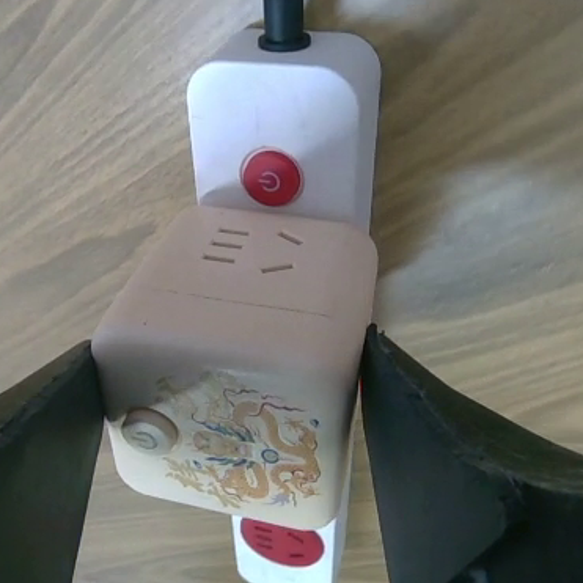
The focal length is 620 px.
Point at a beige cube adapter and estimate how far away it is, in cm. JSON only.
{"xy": [227, 348], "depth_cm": 12.5}
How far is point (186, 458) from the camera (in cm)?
14.4
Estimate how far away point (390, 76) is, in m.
0.17
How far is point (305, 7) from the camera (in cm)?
16.7
